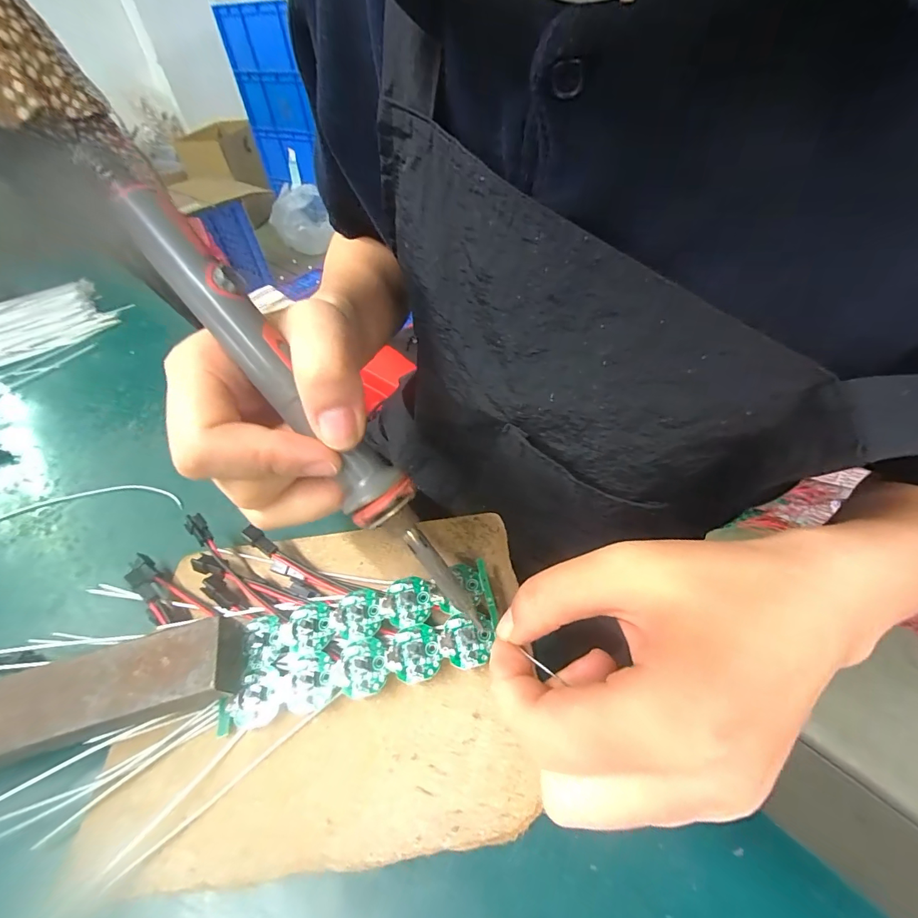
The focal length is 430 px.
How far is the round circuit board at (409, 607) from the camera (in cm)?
19.0
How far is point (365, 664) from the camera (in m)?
0.174
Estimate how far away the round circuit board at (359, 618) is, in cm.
18.9
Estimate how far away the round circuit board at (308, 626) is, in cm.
18.9
